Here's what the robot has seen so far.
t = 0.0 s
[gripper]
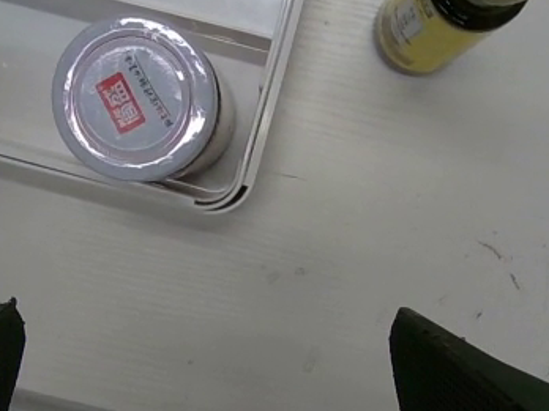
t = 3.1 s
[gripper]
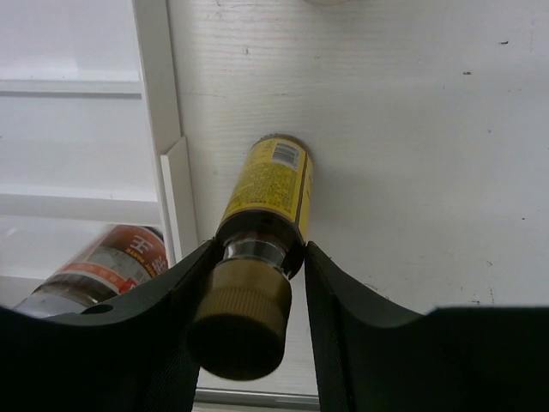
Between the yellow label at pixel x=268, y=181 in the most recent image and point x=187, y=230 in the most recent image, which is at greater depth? Point x=187, y=230 in the most recent image.
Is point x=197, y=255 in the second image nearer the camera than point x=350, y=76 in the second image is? Yes.
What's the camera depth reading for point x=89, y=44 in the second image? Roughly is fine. Around 0.20 m.
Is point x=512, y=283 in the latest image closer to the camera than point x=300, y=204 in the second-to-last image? Yes.
